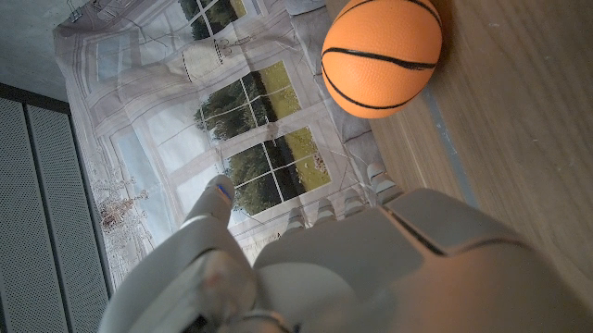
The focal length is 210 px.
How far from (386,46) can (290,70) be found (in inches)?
16.63

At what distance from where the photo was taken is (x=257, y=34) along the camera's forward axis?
59.9 cm

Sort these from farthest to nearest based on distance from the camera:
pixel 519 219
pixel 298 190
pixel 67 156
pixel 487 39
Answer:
pixel 67 156, pixel 298 190, pixel 519 219, pixel 487 39

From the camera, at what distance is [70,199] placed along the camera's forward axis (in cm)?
114.8

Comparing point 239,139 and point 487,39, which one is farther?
point 239,139

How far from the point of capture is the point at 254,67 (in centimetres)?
56.9

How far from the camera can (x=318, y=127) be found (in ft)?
1.71

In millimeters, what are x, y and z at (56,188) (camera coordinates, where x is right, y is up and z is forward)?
(-1263, -80, 1104)

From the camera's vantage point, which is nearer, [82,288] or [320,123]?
[320,123]

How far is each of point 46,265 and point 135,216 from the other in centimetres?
83.6

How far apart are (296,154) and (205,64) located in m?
0.37

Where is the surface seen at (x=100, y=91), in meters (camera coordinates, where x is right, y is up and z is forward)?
(-0.576, 0.224, 0.620)

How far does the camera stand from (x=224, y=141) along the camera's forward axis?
0.52 m

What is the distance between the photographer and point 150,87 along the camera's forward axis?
593 millimetres

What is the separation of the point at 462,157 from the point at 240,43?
59.7 cm

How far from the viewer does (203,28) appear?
25.45 inches

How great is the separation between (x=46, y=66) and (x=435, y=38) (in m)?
1.67

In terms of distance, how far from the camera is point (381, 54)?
0.18m

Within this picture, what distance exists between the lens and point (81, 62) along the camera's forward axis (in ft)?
2.16

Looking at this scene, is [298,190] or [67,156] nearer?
[298,190]

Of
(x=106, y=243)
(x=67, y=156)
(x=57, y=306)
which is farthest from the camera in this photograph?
(x=67, y=156)

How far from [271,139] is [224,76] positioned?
228 mm

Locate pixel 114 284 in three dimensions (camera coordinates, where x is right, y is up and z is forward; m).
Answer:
(-0.516, -0.300, 0.599)
